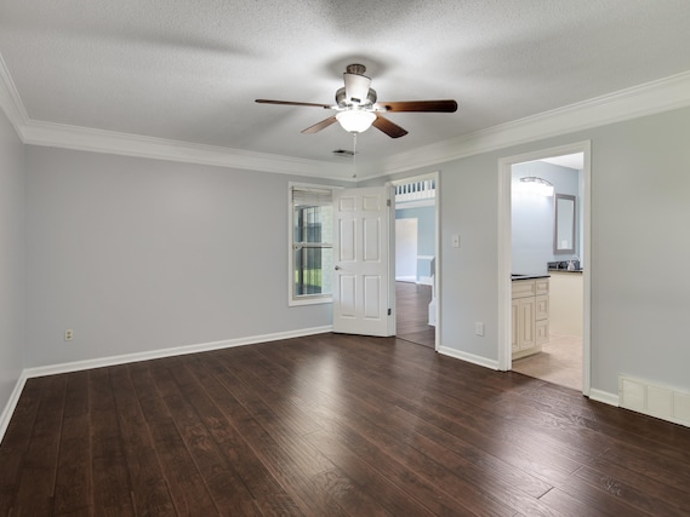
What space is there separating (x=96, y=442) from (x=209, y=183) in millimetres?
2904

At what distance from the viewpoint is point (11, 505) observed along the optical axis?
1.83 m

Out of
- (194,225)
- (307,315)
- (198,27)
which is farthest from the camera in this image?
(307,315)

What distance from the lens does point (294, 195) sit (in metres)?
5.10

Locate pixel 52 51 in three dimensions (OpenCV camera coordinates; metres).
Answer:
(-1.74, -1.23, 2.25)

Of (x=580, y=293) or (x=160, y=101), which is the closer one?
(x=160, y=101)

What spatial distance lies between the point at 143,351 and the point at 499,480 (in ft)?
12.0

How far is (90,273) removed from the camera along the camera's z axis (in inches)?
151

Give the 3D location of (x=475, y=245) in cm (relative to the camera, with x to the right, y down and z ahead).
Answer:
(137, -14, 396)

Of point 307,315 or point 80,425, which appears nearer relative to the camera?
point 80,425

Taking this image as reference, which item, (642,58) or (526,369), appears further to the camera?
(526,369)

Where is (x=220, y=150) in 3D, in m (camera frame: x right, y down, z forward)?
(-1.47, -1.27, 4.44)

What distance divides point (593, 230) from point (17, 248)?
4.85 meters

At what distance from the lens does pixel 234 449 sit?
232cm

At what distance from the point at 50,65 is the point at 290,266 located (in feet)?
10.4

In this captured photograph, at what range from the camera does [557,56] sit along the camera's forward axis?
2299 mm

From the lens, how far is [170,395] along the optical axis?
10.4 feet

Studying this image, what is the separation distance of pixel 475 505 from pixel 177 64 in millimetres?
3012

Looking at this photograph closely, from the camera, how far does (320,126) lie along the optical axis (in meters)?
2.78

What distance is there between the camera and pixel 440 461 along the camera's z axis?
216 centimetres

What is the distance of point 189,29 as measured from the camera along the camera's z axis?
2.03 metres

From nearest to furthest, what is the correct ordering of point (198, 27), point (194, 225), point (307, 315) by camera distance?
point (198, 27) < point (194, 225) < point (307, 315)

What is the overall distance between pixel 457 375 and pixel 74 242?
397 cm
